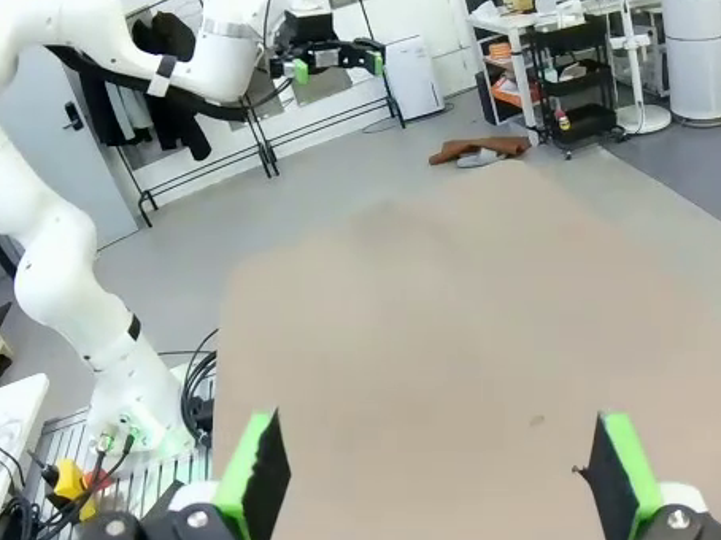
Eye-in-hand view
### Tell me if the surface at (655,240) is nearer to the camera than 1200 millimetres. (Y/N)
N

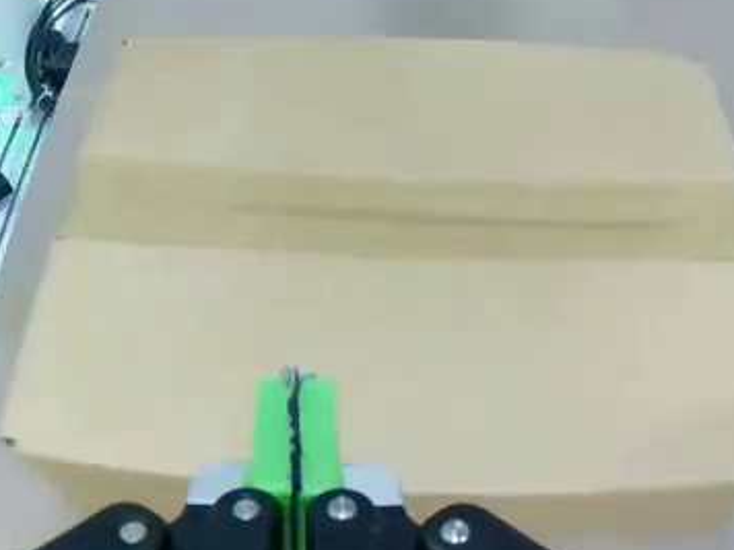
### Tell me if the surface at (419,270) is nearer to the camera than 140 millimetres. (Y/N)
N

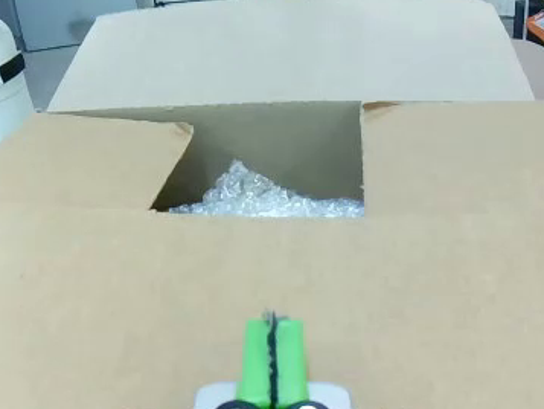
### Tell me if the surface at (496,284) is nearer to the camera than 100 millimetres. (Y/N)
N

